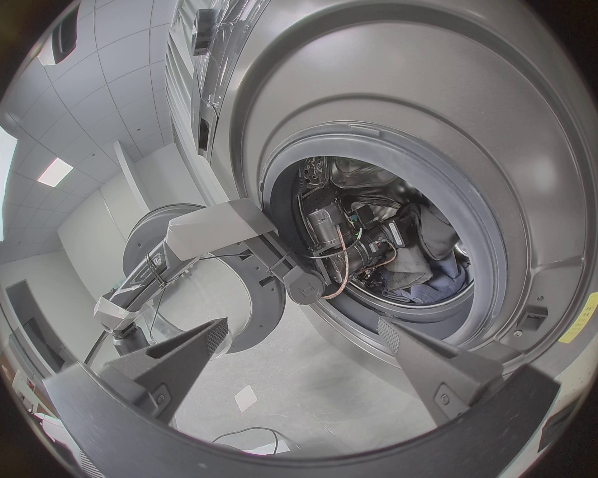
For this image, is the camera closer to the point at <204, 248> or not, when compared with the point at <246, 377>?
Options: Yes | No
Yes
For this image, is the camera closer to the point at <439, 279> or not, when compared with the point at <362, 177>?
Options: Yes | No
Yes
For this image, is the camera closer to the point at <328, 133> or not, when compared with the point at <346, 297>?
Options: Yes | No
Yes
Checking: how far is the point at <379, 99> from my camera right now?
Options: 23.7cm | 12.5cm | 6.6cm | 3.5cm
6.6cm
What distance is there between the point at <362, 177> and the point at <346, 297>?
Options: 31.1cm | 15.4cm
31.1cm
